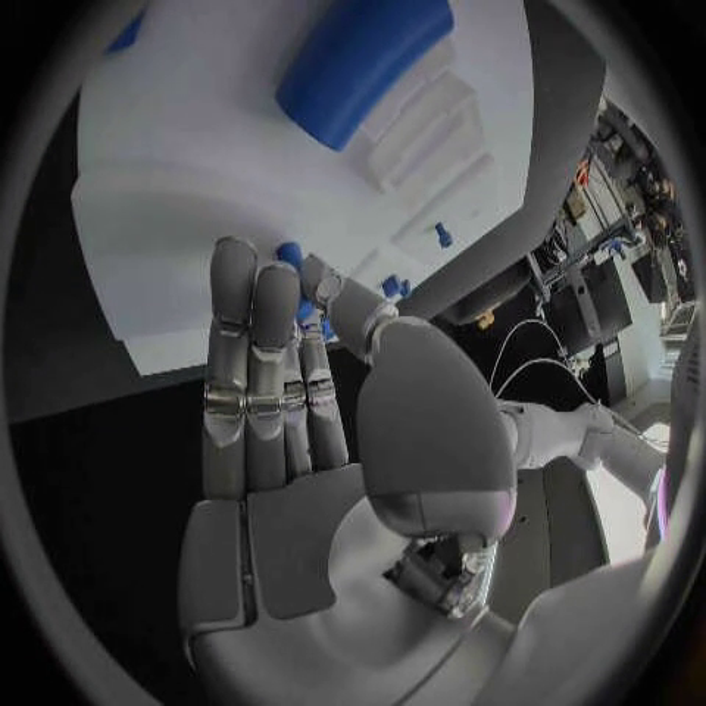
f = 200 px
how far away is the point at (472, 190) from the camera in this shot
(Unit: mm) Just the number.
138
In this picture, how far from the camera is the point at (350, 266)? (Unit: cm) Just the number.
19.0
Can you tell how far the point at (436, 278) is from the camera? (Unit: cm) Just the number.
34.2
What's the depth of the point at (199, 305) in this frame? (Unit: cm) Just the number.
13.2
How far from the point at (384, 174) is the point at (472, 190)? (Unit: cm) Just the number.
10.2
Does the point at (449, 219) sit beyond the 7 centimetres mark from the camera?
yes
